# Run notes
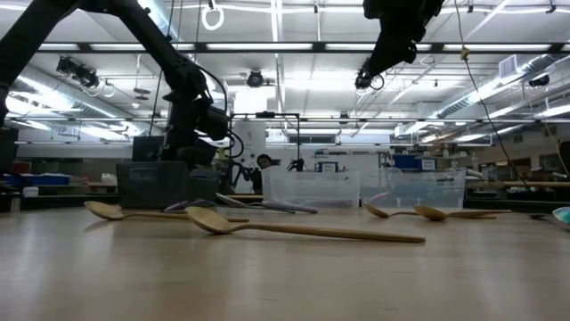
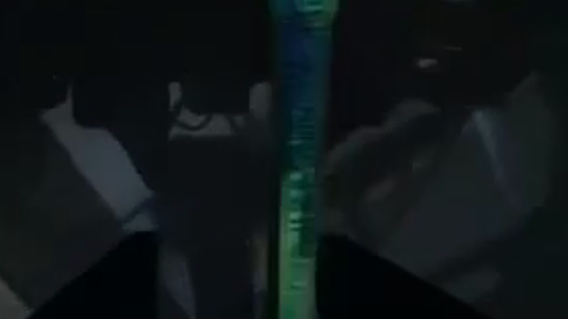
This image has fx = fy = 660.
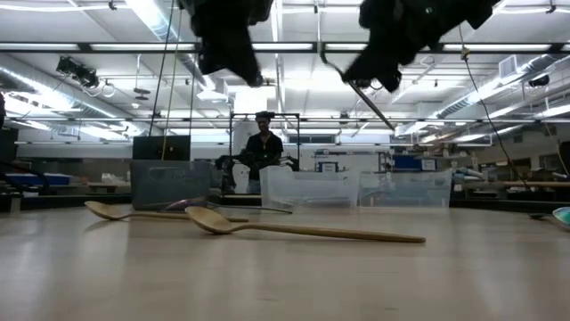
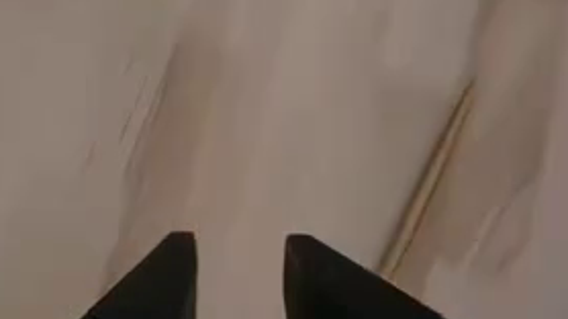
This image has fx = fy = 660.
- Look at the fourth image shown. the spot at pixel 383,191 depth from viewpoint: 31.3 centimeters
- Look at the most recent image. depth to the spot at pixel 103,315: 7.2 centimeters
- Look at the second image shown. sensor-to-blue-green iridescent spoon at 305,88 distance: 10.9 centimeters
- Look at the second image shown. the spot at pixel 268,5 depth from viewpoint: 10.7 centimeters
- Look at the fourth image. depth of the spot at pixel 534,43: 35.6 centimeters
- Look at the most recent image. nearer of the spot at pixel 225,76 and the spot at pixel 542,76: the spot at pixel 225,76
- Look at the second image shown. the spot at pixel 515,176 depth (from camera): 13.0 centimeters
